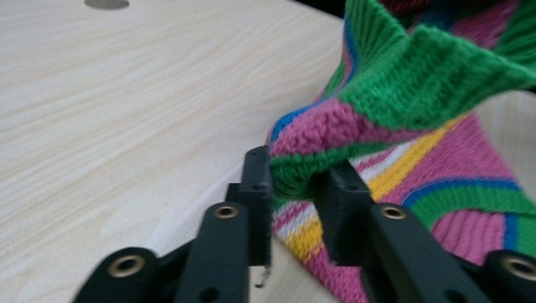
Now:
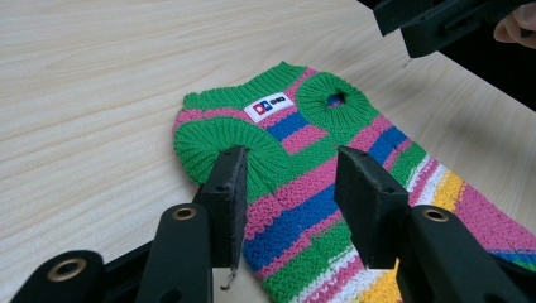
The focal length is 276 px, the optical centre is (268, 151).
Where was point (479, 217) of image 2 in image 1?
hidden
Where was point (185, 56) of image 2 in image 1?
[118, 56]
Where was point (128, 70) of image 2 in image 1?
[66, 72]
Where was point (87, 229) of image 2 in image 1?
[39, 184]
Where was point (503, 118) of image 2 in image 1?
hidden
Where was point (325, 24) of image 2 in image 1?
[247, 18]
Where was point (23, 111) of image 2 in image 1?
out of view
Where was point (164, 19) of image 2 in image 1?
[98, 31]
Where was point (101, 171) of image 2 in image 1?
[48, 144]
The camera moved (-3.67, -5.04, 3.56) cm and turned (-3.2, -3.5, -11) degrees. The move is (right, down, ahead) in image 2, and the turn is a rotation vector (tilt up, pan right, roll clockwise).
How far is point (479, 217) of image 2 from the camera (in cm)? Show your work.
Match in image 1: hidden, so can't triangulate
Depth by eye ≈ 18.3 cm
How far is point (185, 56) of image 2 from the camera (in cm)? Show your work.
Match in image 1: (118, 56)
Lens distortion: small
Without the rotation = (118, 56) rotated by (3.2, 3.5, 11) degrees = (158, 16)
Shift in y = 16 − 56 = -40 px
Pixels from centre = 16 − 151 = -135 px
Depth = (focal length × move down − pixels from centre × move ahead) ÷ shift = (276 × (-5.04) − (-135) × 3.56) ÷ (-40) = (-1391.04 − (-480.6)) ÷ (-40) = -910.44 ÷ (-40) = 22.8 cm
